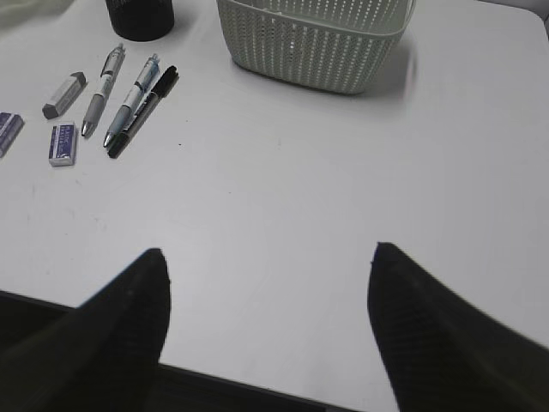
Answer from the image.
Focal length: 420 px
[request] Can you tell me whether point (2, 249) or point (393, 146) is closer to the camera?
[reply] point (2, 249)
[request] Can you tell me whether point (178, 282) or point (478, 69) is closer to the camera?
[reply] point (178, 282)
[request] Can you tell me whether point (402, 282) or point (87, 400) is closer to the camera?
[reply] point (87, 400)
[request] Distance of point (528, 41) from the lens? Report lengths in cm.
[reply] 57.0 centimetres
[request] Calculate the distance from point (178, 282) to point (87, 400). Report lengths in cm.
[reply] 28.6 centimetres
